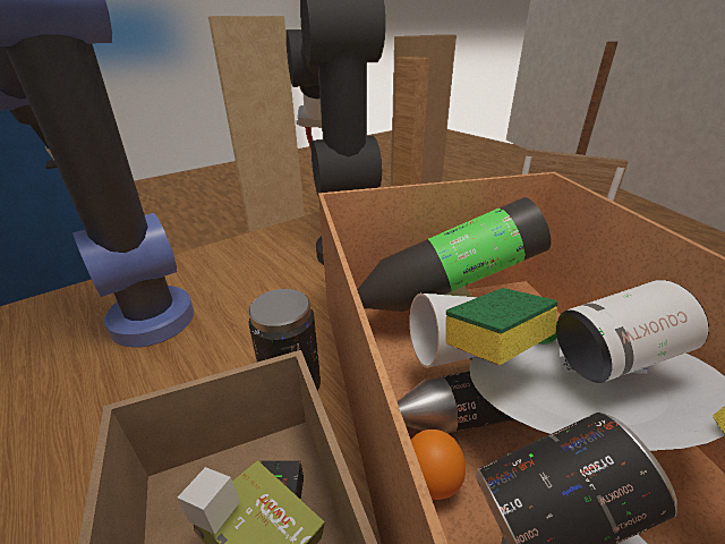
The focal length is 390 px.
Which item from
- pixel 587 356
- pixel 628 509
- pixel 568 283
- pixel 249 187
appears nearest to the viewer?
pixel 628 509

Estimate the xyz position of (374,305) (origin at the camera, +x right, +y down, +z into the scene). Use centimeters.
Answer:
(1.8, 5.0, 58.6)

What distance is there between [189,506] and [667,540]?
0.452m

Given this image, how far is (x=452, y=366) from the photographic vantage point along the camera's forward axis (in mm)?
581

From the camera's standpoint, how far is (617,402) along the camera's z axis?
394 millimetres

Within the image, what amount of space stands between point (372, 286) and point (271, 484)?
0.292 metres

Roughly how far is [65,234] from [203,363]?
127.7 centimetres

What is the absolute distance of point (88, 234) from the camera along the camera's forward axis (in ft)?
1.787

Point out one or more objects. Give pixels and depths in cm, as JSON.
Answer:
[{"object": "bottle", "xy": [458, 256], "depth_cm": 55.3}, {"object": "can", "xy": [578, 486], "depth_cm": 25.3}, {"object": "plate", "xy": [634, 398], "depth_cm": 39.8}]

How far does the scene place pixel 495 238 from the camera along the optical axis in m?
0.550

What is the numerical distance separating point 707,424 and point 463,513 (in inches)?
9.32

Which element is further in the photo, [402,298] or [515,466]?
[402,298]

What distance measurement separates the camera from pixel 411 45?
2435 mm

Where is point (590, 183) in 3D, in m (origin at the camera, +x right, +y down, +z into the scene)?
(1.037, -0.404, 1.773)

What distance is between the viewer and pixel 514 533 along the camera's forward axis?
0.250m

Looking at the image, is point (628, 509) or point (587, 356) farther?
point (587, 356)

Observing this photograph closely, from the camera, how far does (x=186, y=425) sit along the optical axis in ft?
1.407

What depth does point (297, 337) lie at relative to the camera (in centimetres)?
46.4
